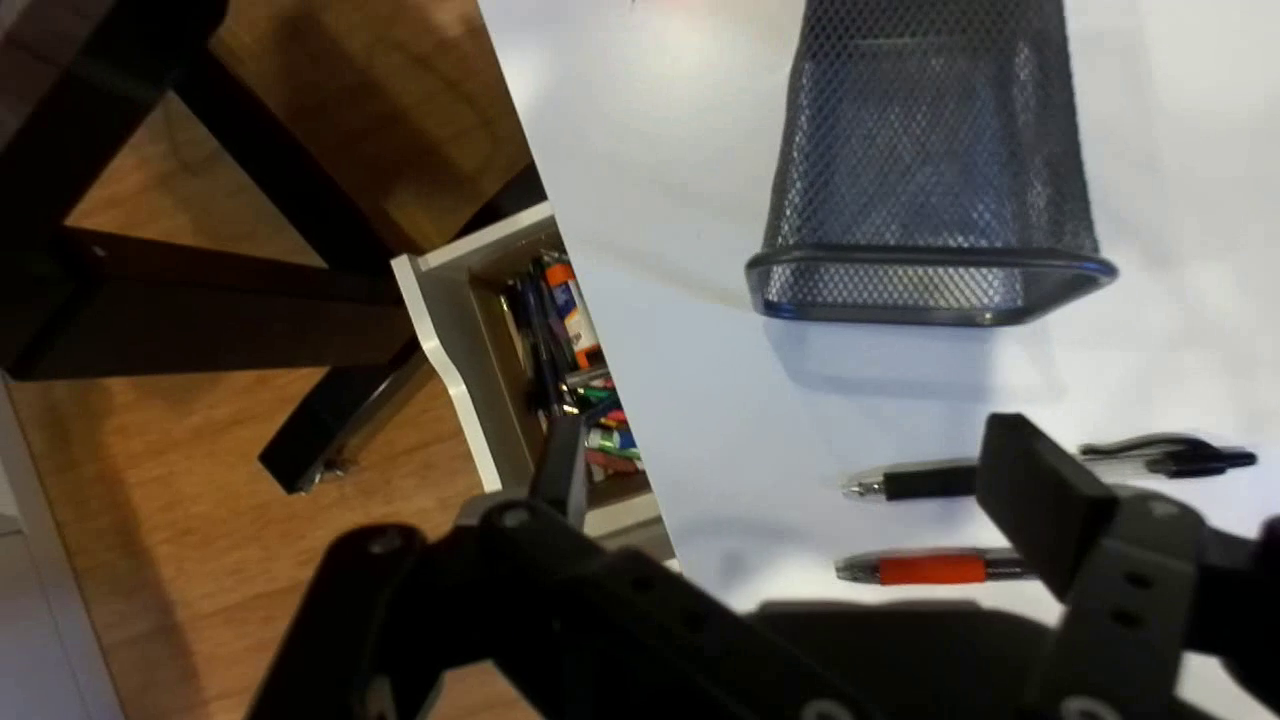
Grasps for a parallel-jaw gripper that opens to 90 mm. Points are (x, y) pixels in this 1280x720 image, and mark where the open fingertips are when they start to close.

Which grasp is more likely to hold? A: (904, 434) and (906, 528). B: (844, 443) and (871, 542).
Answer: A

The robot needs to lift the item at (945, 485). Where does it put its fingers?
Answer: [[905, 440], [913, 523]]

